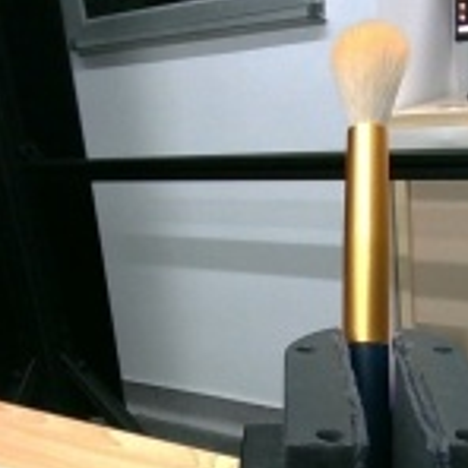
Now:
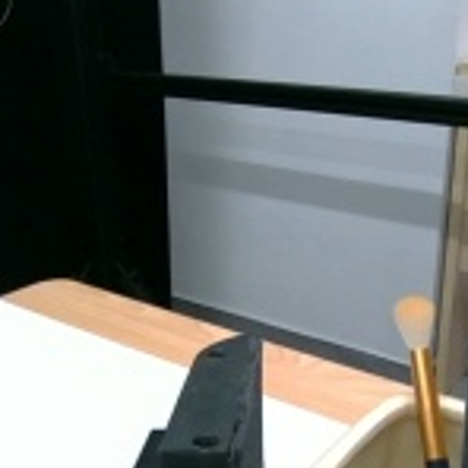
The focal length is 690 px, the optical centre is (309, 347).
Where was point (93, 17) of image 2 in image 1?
[10, 110]
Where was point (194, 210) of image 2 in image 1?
[140, 291]
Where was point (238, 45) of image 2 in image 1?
[162, 122]
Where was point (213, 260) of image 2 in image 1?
[165, 340]
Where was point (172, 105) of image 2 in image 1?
[100, 189]
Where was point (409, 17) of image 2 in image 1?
[330, 76]
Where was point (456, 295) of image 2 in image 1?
hidden
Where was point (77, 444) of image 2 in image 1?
out of view
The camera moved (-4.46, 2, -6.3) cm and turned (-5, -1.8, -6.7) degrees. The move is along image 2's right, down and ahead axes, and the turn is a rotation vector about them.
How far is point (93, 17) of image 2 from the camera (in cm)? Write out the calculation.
Match in image 1: (10, 110)
Lens distortion: small
Without the rotation = (10, 110) rotated by (5, 1.8, 6.7) degrees = (59, 11)
Shift in x = 59 - 93 = -34 px
Pixels from centre = 59 - 309 = -250 px
Depth = (focal length * move right - pixels from centre * move ahead) / shift = (690 * (-4.46) - (-250) * (-6.3)) / (-34) = (-3077.4 - 1575) / (-34) = -4652.4 / (-34) = 136.8 cm
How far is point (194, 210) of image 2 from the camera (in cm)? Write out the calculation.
Match in image 1: (140, 291)
Lens distortion: small
Without the rotation = (140, 291) rotated by (5, 1.8, 6.7) degrees = (172, 212)
Shift in x = 172 - 194 = -22 px
Pixels from centre = 172 - 309 = -137 px
Depth = (focal length * move right - pixels from centre * move ahead) / shift = (690 * (-4.46) - (-137) * (-6.3)) / (-22) = (-3077.4 - 863.1) / (-22) = -3940.5 / (-22) = 179.1 cm
